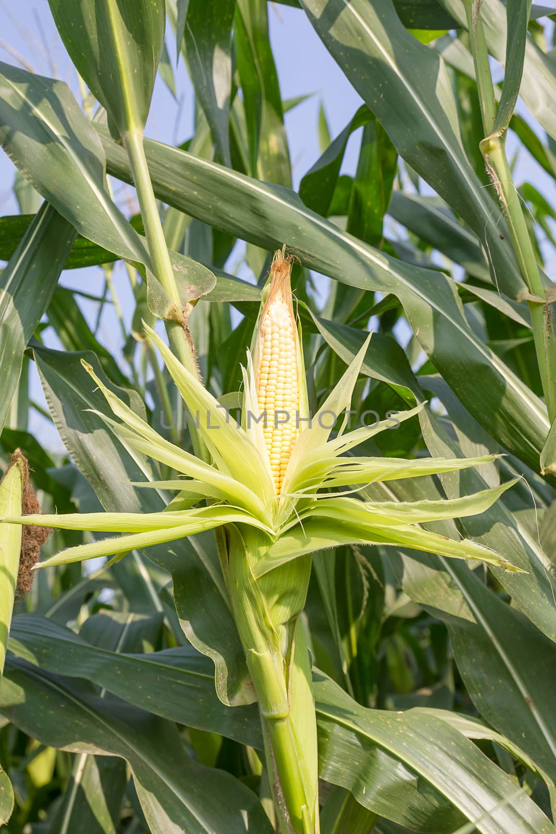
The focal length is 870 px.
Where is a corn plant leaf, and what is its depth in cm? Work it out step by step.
Position in the image: (354, 270)
Opposite edges: (100, 130), (547, 417)
Apparent size = sqrt((547 - 100)**2 + (417 - 130)**2) = 531 px
Actual size ~ 43.7 cm
Depth = focal length * actual size / apparent size = 870 * 43.7 / 531 = 71.6 cm
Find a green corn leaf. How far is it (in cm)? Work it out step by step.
Position in the image: (124, 497)
Opposite edges: (41, 347), (251, 700)
Apparent size = sqrt((251 - 41)**2 + (700 - 347)**2) = 411 px
Actual size ~ 31.8 cm
Depth = focal length * actual size / apparent size = 870 * 31.8 / 411 = 67.3 cm
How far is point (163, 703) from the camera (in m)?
0.662
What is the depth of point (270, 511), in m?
0.532
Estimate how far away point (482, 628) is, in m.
0.723
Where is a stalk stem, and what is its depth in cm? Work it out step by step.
Position in the image: (163, 265)
Opposite edges: (131, 130), (206, 458)
Apparent size = sqrt((206 - 131)**2 + (458 - 130)**2) = 336 px
Actual size ~ 23.0 cm
Depth = focal length * actual size / apparent size = 870 * 23.0 / 336 = 59.6 cm
